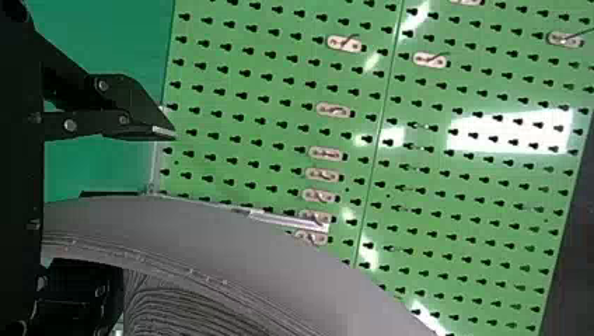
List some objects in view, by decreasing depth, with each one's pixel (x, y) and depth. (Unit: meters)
- silver metal bracket: [314, 238]; 0.718 m
- silver metal bracket: [321, 217]; 0.711 m
- silver metal bracket: [313, 195]; 0.707 m
- green pegboard: [443, 139]; 0.705 m
- silver metal bracket: [318, 174]; 0.703 m
- silver metal bracket: [318, 153]; 0.698 m
- silver metal bracket: [569, 41]; 0.691 m
- silver metal bracket: [324, 108]; 0.690 m
- silver metal bracket: [425, 59]; 0.687 m
- silver metal bracket: [336, 42]; 0.675 m

